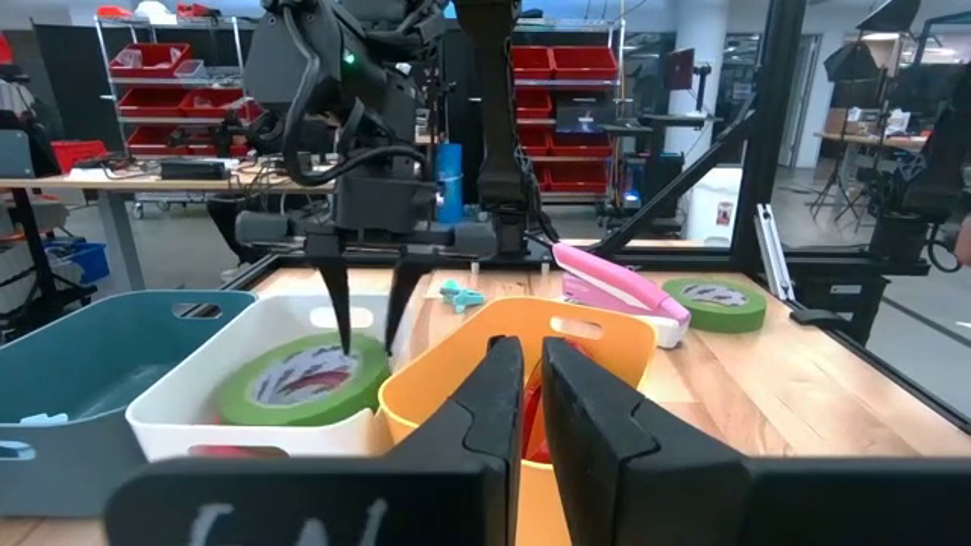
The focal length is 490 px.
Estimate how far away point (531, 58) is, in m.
4.030
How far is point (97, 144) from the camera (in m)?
2.197
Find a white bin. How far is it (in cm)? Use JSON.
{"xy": [179, 407], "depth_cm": 31.3}
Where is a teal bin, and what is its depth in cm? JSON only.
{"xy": [79, 369], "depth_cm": 40.5}
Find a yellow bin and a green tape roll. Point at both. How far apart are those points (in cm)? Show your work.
Yellow bin: pixel (534, 319), depth: about 44.1 cm
Green tape roll: pixel (305, 385), depth: about 35.6 cm
Gap across the image: about 17.9 cm
Depth gap = 44.1 - 35.6 = 8.5 cm
Total distance = sqrt(gap across the image^2 + depth gap^2) = sqrt(17.9^2 + 8.5^2) = 19.8 cm
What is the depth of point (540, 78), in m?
4.047
